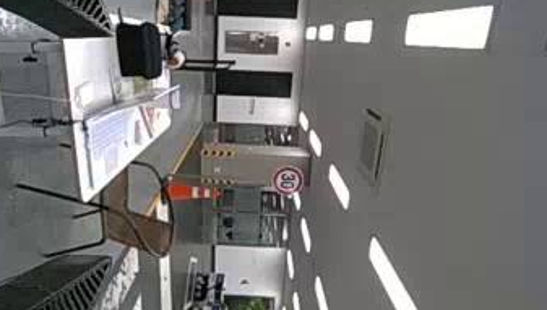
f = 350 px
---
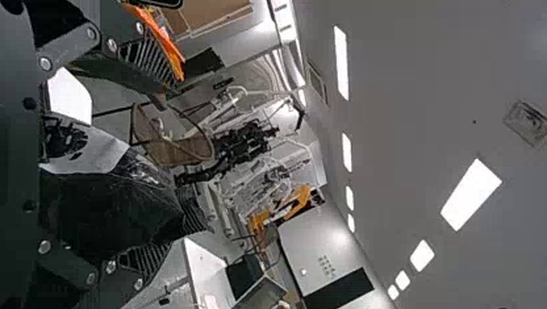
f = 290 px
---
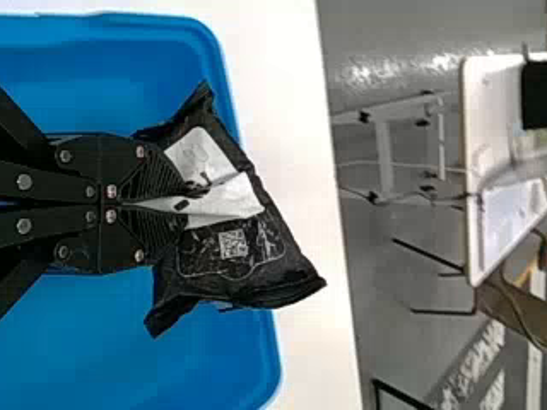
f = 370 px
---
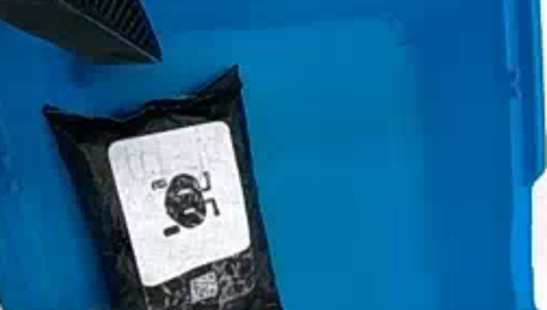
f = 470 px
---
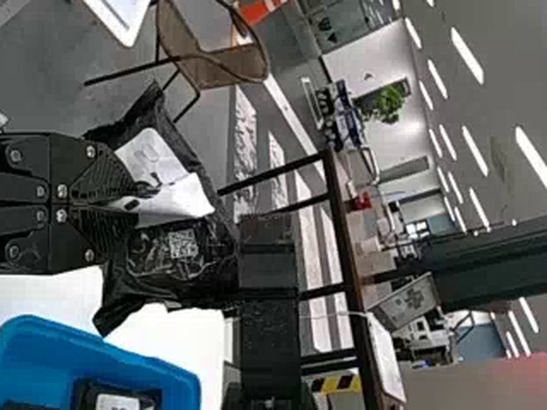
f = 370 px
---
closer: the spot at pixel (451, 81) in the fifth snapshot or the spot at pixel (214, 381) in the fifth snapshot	The spot at pixel (214, 381) in the fifth snapshot.
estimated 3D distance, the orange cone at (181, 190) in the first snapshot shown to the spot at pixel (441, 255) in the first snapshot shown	3.34 m.
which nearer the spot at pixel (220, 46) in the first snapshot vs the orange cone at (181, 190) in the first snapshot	The orange cone at (181, 190) in the first snapshot.
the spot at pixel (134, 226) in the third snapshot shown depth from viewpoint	0.16 m.
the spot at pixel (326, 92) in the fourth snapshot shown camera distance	0.26 m.
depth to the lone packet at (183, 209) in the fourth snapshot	0.22 m.
